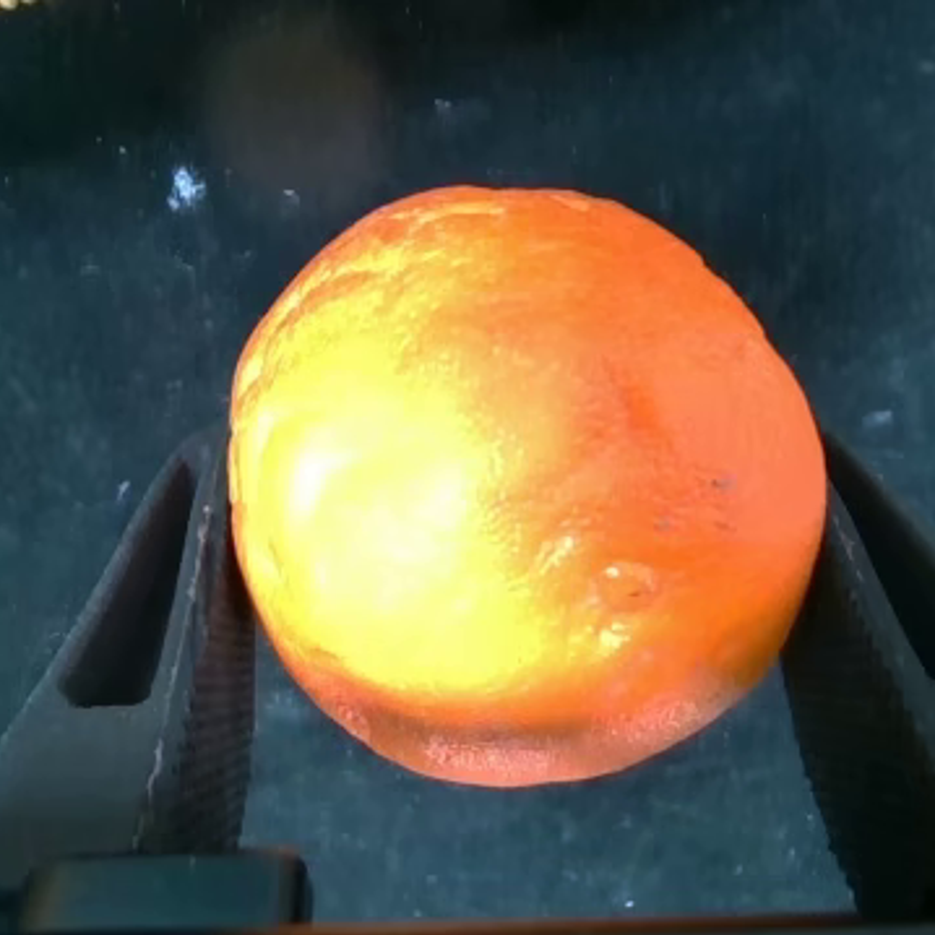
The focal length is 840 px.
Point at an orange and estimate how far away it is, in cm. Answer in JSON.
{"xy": [530, 483], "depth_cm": 7.6}
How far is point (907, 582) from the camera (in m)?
0.089
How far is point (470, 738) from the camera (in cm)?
8.5
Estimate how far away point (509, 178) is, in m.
0.130
